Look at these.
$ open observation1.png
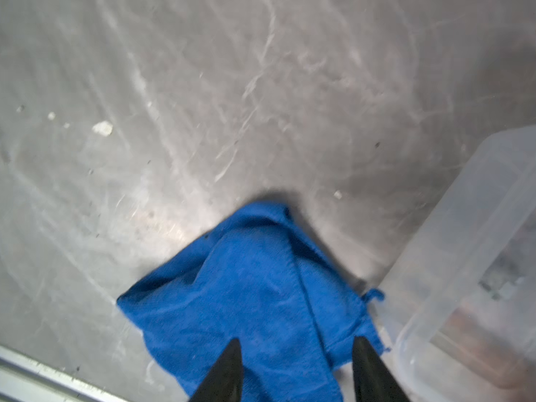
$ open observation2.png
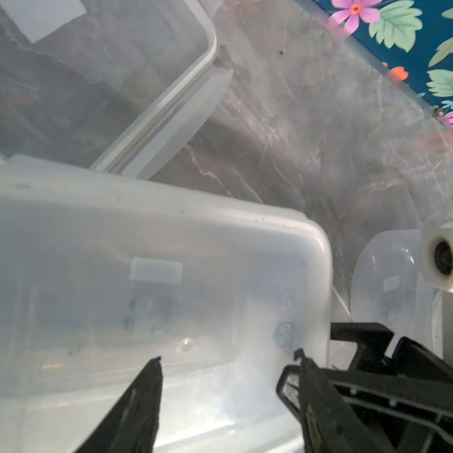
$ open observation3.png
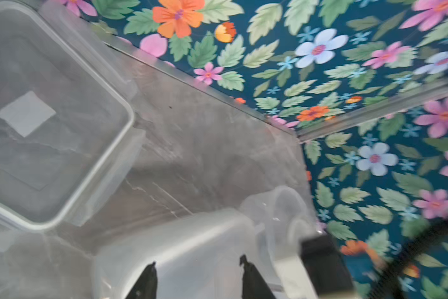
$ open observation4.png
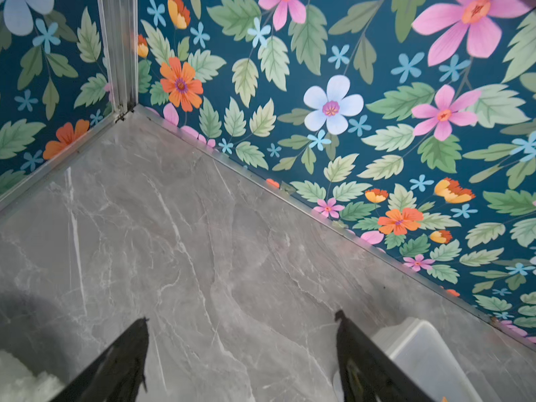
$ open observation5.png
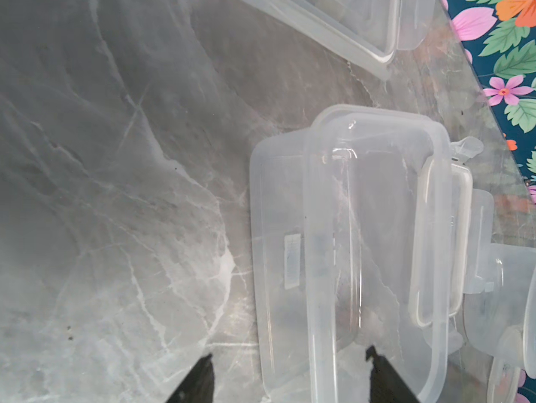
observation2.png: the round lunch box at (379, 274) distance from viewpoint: 30.5 centimetres
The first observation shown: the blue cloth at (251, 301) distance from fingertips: 9.2 centimetres
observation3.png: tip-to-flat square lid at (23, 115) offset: Left by 17.7 centimetres, then up by 2.4 centimetres, then forward by 14.1 centimetres
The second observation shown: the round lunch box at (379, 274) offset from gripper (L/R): Right by 17.5 centimetres
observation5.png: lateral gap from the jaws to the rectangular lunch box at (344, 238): Right by 3.7 centimetres
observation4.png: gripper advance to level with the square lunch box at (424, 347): 14.9 centimetres
